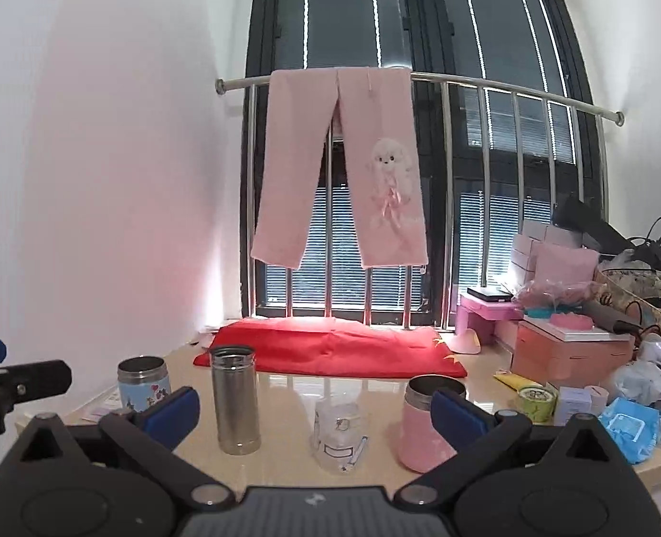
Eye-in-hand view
The spot at pixel (x=504, y=165) appears at a camera distance of 1105 mm.
Relative to the camera, the spot at pixel (x=495, y=406) sits at a depth of 583 mm.
Comparing how far the spot at pixel (x=571, y=236) and the spot at pixel (x=571, y=157) are from the camera, the nearer is the spot at pixel (x=571, y=236).
The estimated depth of the spot at pixel (x=369, y=329) from the camera is 1056 mm.
Relative to the camera, the spot at pixel (x=66, y=199) sits at a depth of 495 mm.
